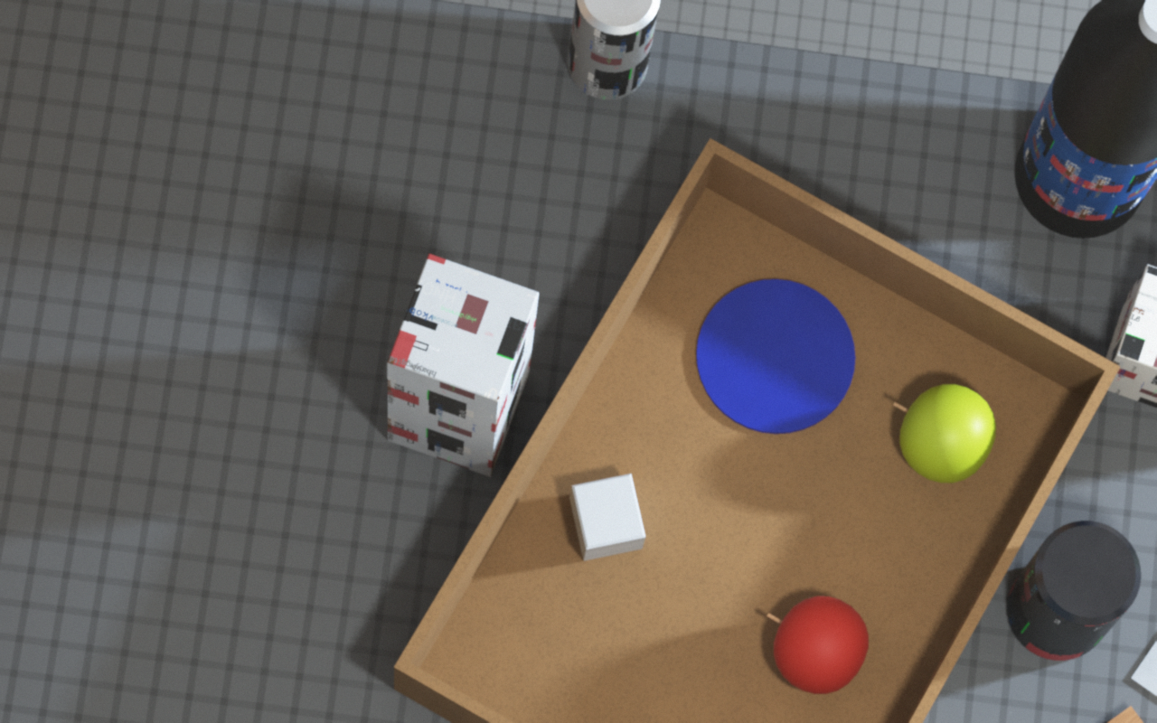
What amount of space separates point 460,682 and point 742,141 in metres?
0.410

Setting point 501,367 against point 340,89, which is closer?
point 501,367

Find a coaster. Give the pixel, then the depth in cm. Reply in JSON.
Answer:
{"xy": [776, 356], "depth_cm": 256.6}

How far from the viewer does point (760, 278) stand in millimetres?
2584

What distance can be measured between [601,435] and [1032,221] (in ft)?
1.059

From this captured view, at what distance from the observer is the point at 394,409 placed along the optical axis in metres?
2.464

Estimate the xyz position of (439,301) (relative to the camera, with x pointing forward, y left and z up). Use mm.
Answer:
(2372, 84, 36)

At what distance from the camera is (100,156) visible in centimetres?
258.9

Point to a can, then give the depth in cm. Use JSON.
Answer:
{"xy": [611, 45], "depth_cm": 250.9}

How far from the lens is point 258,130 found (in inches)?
102.31

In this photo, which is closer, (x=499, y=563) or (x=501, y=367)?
(x=501, y=367)

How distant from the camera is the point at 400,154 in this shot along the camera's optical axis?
8.526ft

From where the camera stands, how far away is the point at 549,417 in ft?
8.132

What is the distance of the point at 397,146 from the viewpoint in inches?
102.37

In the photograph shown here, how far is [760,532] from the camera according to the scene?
253.9 centimetres

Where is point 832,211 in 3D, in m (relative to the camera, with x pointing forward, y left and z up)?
(2.523, -0.163, 0.096)

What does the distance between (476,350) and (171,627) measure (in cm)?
30.2

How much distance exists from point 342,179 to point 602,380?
8.61 inches
